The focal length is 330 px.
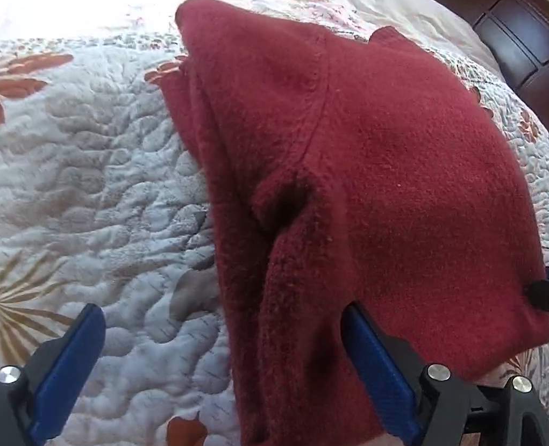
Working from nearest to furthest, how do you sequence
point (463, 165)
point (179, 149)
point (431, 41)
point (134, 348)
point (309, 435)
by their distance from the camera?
point (309, 435) → point (134, 348) → point (463, 165) → point (179, 149) → point (431, 41)

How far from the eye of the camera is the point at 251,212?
4.96 inches

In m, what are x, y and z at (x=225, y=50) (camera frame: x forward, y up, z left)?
(0.145, 0.085, 0.022)

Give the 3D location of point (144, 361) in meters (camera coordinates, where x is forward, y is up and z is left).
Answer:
(0.150, -0.073, 0.065)

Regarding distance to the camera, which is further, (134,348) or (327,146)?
(134,348)

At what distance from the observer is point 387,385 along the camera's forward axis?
78mm

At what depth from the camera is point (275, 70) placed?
148 mm

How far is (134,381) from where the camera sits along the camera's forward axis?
14.5 centimetres

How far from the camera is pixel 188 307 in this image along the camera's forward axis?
16.5cm

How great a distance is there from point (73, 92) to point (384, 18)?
0.981 metres

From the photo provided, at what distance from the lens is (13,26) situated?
0.571m

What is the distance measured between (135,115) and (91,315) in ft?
0.610

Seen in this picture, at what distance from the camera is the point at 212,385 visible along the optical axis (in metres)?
0.149

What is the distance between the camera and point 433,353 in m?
0.134

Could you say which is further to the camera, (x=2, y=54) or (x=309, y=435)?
(x=2, y=54)

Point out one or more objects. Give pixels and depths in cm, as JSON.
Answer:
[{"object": "bed", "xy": [8, 198], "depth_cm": 16.6}]

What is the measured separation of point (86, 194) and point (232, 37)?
13.4cm

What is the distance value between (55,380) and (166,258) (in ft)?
0.383
